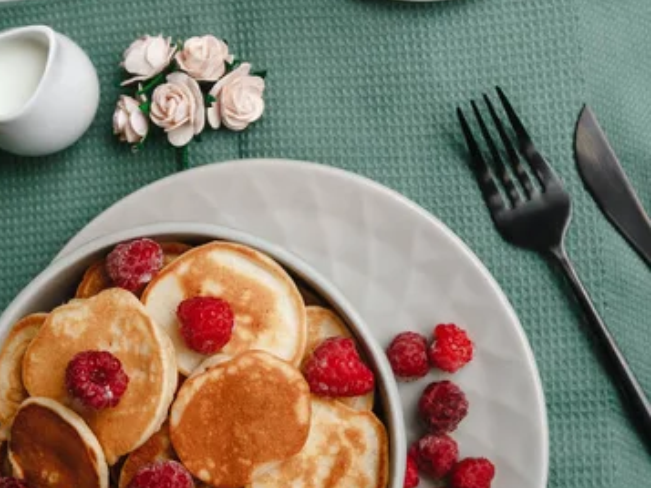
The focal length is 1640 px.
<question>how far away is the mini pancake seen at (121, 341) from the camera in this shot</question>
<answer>22.4 inches</answer>
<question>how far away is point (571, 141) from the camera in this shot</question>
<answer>25.8 inches</answer>
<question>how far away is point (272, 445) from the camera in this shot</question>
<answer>22.0 inches</answer>
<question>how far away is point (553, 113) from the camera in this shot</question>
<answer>25.9 inches</answer>
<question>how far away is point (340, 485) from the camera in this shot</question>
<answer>22.6 inches</answer>
